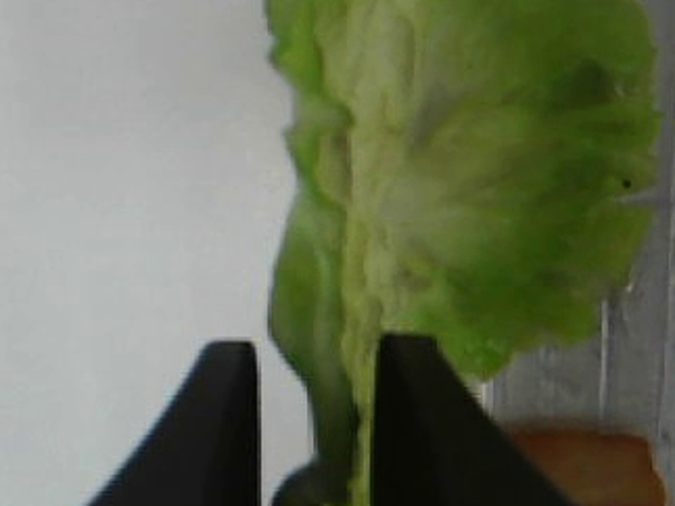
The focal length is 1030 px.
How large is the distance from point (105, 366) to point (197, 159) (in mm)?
47

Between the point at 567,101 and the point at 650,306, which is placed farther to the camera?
the point at 650,306

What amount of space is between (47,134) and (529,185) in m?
0.086

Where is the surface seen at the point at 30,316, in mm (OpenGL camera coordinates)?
(-59, -12, -200)

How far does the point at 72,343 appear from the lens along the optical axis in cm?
20.2

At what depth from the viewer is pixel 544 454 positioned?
20.0 centimetres

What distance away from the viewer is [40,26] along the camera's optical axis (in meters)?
0.177

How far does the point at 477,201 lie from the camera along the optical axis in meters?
0.170

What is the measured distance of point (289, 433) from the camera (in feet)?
0.681

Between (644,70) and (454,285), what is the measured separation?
4.8 cm

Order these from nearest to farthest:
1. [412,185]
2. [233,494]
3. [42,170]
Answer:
1. [233,494]
2. [412,185]
3. [42,170]

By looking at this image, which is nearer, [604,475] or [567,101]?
[567,101]

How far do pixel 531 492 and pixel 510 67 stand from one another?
0.295 feet

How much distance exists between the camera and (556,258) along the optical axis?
17.8 centimetres

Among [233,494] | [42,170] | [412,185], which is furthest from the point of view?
[42,170]

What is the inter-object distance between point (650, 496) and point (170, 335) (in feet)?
0.312

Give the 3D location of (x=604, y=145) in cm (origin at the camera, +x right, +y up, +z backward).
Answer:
(4.4, 1.8, -17.2)

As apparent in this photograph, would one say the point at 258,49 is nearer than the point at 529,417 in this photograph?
Yes

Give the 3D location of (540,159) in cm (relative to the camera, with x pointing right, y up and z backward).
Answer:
(3.3, 1.5, -16.9)

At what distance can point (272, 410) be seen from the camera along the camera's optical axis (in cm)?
20.6

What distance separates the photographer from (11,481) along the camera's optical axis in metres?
0.216

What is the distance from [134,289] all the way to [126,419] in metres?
0.028

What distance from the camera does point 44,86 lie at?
18.1 cm
